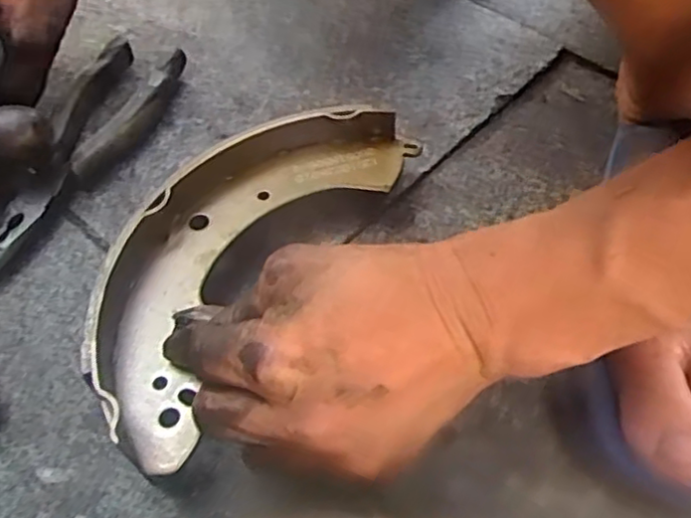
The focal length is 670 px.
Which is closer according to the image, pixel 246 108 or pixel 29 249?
pixel 29 249

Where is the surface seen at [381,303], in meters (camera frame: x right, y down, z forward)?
(0.013, 0.016, 0.236)

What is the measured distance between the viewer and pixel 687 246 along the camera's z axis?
205mm

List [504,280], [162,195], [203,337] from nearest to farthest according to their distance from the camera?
[504,280]
[203,337]
[162,195]

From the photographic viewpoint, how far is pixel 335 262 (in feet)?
0.816

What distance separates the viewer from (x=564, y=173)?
379mm

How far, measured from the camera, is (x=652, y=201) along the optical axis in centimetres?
21.0

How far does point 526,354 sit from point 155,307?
168 millimetres

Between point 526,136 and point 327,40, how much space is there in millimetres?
153

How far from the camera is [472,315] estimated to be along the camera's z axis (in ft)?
0.776

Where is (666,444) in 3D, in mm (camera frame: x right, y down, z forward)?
(121, 70, 249)

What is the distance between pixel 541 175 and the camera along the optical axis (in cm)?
38.1

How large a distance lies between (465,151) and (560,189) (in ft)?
0.195

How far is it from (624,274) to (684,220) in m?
0.024

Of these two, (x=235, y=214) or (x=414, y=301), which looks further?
(x=235, y=214)

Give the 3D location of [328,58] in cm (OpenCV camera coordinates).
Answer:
(-1.1, -13.3, 44.8)

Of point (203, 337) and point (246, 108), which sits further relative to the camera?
point (246, 108)

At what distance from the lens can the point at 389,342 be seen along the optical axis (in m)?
0.232

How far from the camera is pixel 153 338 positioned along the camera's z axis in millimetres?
301

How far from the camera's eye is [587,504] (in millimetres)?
266

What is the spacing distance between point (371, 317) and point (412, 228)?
13.7 centimetres

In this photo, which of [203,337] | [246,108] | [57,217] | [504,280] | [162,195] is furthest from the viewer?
[246,108]

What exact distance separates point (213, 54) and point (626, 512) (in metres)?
0.364
